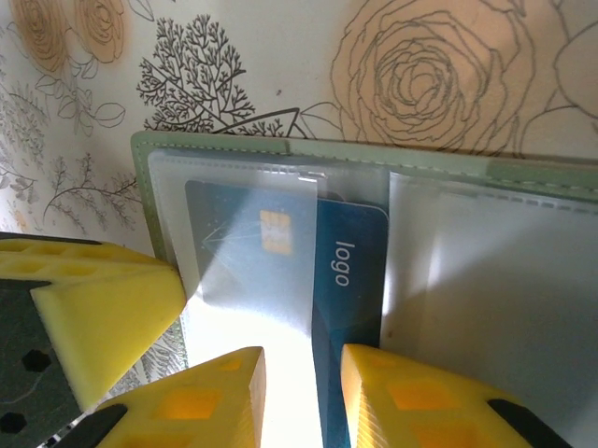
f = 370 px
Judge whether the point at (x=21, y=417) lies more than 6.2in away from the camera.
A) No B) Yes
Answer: A
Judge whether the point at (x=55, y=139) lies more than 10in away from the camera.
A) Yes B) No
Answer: B
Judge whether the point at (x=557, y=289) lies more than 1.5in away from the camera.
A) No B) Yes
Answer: B
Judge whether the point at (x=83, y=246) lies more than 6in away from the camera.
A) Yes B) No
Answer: B
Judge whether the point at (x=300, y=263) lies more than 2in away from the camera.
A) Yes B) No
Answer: A
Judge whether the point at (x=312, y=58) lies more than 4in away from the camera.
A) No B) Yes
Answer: A
